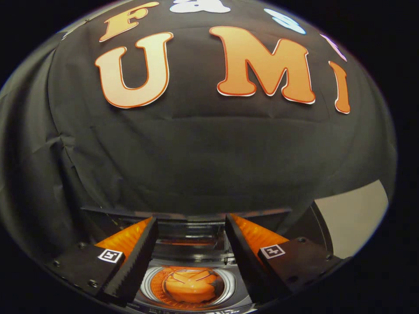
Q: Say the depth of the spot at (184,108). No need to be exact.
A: 17 inches.
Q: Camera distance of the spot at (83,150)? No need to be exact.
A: 18 inches.
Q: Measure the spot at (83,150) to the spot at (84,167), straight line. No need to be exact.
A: 4 inches.
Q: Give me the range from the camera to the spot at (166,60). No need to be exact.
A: 13 inches.
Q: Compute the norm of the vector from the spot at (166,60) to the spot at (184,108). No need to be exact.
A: 8 inches.
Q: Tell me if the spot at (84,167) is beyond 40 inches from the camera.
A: No.
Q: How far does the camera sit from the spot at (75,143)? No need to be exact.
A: 16 inches.
